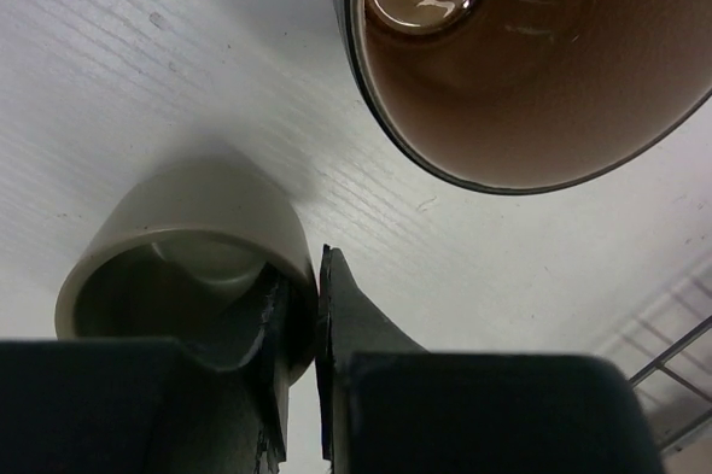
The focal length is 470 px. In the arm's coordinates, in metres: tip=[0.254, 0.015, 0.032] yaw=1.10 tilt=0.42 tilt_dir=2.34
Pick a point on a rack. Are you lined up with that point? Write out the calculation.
Rack: at (676, 369)
Going straight down, the gripper lands at: (307, 282)
Gap right in the picture ~ 0.195 m
Gap up in the picture ~ -0.095 m
Picture right, in the arm's axes = (cos(yaw), sin(yaw)) = (cos(1.10), sin(1.10)) = (0.454, 0.891)
Picture up, in the arm's axes = (-sin(yaw), cos(yaw)) = (-0.891, 0.454)
Move = gap right * picture right + gap up * picture up = 0.195 * (0.454, 0.891) + (-0.095) * (-0.891, 0.454) = (0.173, 0.131) m
Goal = tip + move = (0.254, 0.015) + (0.173, 0.131) = (0.427, 0.146) m
Length of the move = sqrt(0.173**2 + 0.131**2) = 0.217 m
Lined up (within 0.02 m)? 0.217 >= 0.02, so no
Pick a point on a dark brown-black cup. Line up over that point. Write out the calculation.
Dark brown-black cup: at (531, 57)
Going straight down, the gripper lands at: (307, 282)
Gap right in the picture ~ 0.052 m
Gap up in the picture ~ 0.070 m
Picture right, in the arm's axes = (cos(yaw), sin(yaw)) = (cos(1.10), sin(1.10)) = (0.454, 0.891)
Picture up, in the arm's axes = (-sin(yaw), cos(yaw)) = (-0.891, 0.454)
Move = gap right * picture right + gap up * picture up = 0.052 * (0.454, 0.891) + 0.070 * (-0.891, 0.454) = (-0.039, 0.078) m
Goal = tip + move = (0.254, 0.015) + (-0.039, 0.078) = (0.215, 0.093) m
Length of the move = sqrt((-0.039)**2 + 0.078**2) = 0.087 m
Already lined up (within 0.02 m)? 0.087 >= 0.02, so no
